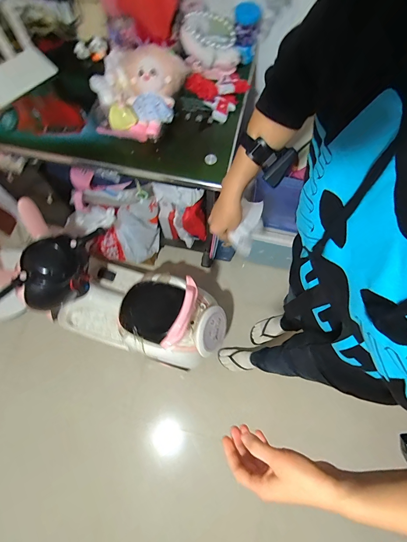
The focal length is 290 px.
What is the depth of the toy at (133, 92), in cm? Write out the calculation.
Edges: (89, 82), (184, 82)
Real span ≈ 25.5 cm
Span in pixels = 184 - 89 = 95 px
Distance from the camera = focal length × real span / span in pixels = 290 × 25.5 / 95 = 77.8 cm
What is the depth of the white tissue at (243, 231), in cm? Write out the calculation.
Edges: (262, 201), (242, 256)
Real span ≈ 13.7 cm
Span in pixels = √((262 - 242)² + (256 - 201)²) = 59 px
Distance from the camera = focal length × real span / span in pixels = 290 × 13.7 / 59 = 67.3 cm
